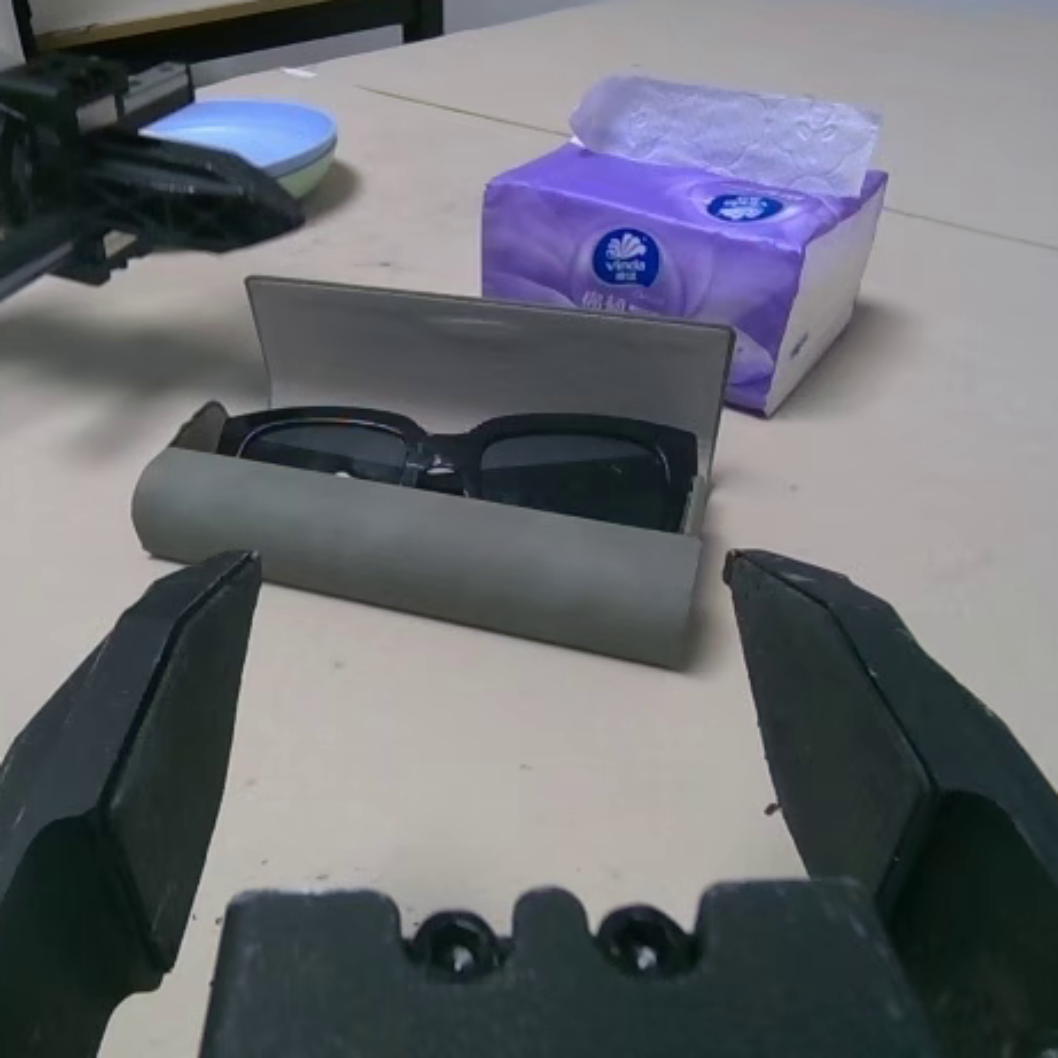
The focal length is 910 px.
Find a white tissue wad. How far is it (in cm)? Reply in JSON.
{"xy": [808, 145], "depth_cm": 30.3}
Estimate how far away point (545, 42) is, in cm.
90.1
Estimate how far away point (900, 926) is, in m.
0.084
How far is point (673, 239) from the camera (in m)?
0.298
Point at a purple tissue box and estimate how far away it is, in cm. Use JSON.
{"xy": [588, 230], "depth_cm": 31.7}
